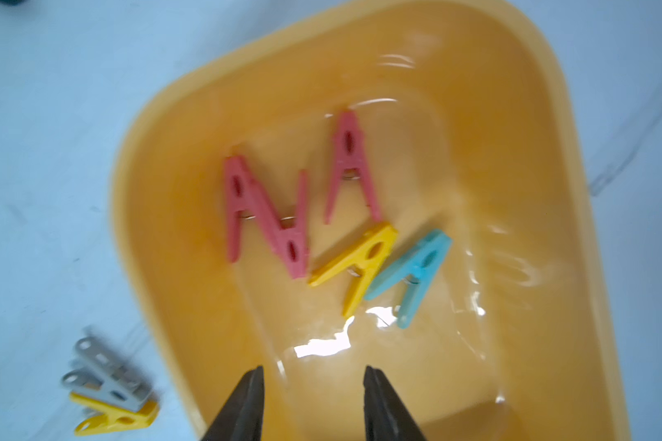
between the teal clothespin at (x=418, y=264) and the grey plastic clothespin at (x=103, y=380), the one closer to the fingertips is the teal clothespin.
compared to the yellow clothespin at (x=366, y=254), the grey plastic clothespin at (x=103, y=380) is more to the left in this shot.
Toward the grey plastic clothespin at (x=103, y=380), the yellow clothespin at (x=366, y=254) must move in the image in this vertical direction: down.
